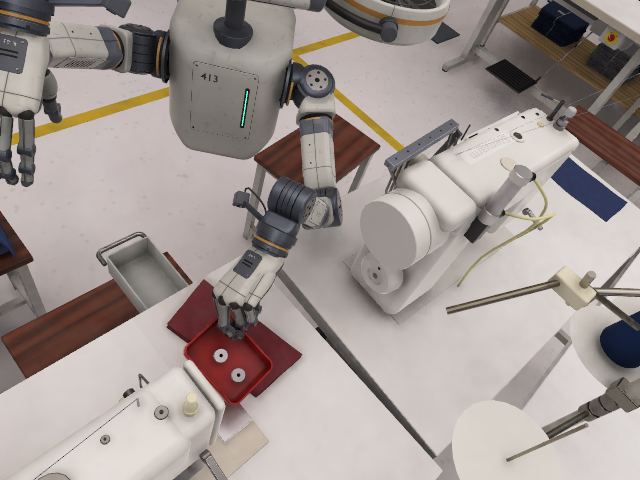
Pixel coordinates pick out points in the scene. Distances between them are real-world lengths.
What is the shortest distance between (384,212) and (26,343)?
0.87 metres

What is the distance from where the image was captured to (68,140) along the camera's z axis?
2039mm

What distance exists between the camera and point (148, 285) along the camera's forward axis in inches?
39.94

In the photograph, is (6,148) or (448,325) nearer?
(6,148)

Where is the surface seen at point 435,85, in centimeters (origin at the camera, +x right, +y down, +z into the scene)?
(71.3, -95.3, 300.4)

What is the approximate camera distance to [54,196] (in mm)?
1861

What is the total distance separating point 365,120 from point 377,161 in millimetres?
307

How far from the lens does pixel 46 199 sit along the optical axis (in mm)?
1844

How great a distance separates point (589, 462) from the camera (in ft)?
2.99

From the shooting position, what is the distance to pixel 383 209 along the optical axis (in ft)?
2.39

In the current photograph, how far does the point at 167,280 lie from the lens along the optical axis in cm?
103.2

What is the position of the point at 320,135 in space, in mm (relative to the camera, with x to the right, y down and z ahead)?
(1, -216, 1006)

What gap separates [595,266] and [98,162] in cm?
183.1

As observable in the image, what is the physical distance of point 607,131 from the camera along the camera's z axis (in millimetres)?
2261

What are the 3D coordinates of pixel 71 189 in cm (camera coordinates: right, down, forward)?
(-96.9, -19.7, 189.8)

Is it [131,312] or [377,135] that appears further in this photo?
[377,135]

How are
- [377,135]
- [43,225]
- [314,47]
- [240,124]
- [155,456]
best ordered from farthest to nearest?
[314,47] > [377,135] > [43,225] > [240,124] > [155,456]

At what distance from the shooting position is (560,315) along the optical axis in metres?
1.11

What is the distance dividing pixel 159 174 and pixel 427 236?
1.59 m

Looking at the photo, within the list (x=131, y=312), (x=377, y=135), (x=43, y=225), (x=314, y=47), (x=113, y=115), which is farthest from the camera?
(x=314, y=47)

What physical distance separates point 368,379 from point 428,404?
118 millimetres

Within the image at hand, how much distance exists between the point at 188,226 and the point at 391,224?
135.5cm

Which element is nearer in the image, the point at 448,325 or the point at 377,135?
the point at 448,325
